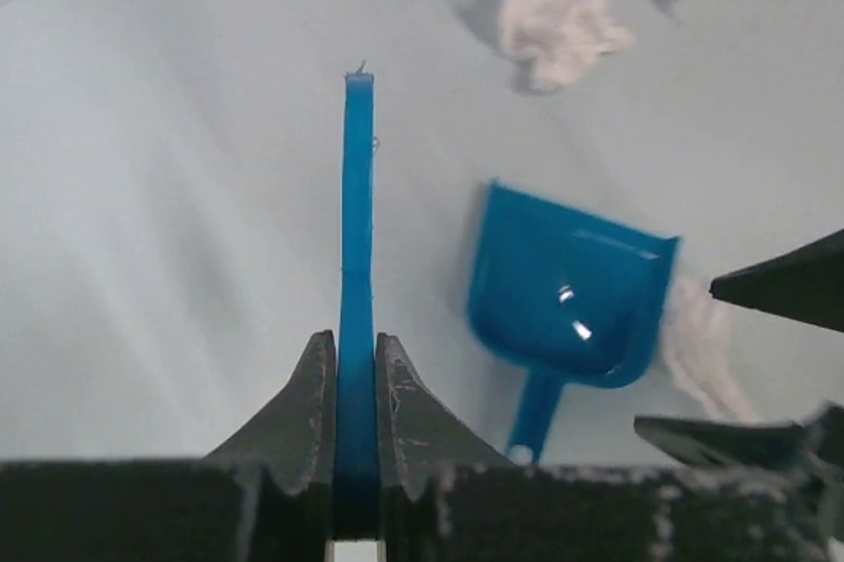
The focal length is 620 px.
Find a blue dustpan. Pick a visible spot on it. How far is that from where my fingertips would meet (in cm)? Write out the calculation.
Where the fingertips would meet: at (358, 339), depth ≈ 14.9 cm
Blue dustpan: at (570, 284), depth ≈ 39.5 cm
Forward = object depth - fingertip depth = 39.5 - 14.9 = 24.6 cm
Right of the fingertips ≈ 13.2 cm
Down from the fingertips ≈ -0.6 cm
Distance = √(forward² + right² + down²) = √(24.6² + 13.2² + (-0.6)²) = 27.9 cm
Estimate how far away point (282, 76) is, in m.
0.429
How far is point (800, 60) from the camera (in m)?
0.436
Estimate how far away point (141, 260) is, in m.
0.397
